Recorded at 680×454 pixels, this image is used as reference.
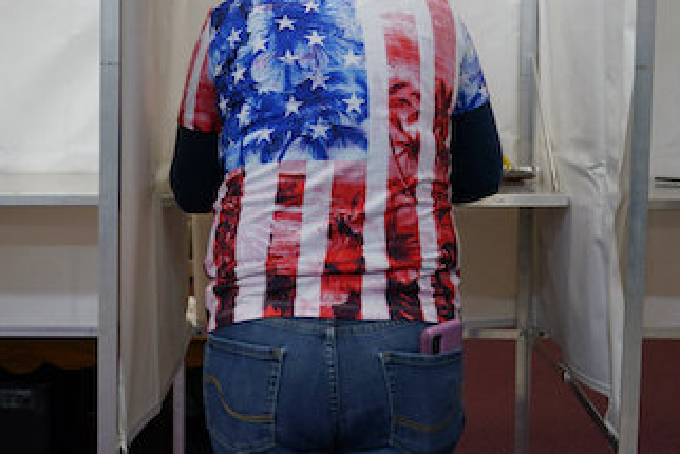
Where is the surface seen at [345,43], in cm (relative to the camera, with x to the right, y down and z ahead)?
(1, -24, 128)

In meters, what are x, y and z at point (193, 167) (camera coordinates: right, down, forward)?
(-0.23, -0.09, 1.56)

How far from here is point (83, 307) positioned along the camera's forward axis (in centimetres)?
231

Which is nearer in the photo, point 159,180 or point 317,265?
point 317,265

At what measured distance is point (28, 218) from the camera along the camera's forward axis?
2.27 meters

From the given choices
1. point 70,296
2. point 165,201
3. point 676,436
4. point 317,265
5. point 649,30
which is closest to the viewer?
point 317,265

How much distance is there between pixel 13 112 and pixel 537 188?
116 cm

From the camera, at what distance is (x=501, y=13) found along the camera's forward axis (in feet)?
7.40

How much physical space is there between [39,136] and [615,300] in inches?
50.0

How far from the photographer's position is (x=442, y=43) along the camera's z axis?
1.34m

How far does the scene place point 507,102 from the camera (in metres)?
2.30

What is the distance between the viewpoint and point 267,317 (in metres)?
1.29

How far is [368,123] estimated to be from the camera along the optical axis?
4.20 feet

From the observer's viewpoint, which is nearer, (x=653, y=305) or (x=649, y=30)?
(x=649, y=30)

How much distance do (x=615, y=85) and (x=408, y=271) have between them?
0.65m

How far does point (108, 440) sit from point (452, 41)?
2.55 ft

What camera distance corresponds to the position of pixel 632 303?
1.64m

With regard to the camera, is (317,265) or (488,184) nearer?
(317,265)

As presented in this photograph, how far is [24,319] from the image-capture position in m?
2.31

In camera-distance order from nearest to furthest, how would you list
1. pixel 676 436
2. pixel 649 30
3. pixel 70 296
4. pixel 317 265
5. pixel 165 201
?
pixel 317 265, pixel 649 30, pixel 165 201, pixel 70 296, pixel 676 436

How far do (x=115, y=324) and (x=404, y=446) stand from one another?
1.59 feet

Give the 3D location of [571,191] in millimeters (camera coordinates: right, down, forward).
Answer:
(466, -74, 2029)

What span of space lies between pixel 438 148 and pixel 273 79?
0.80 feet
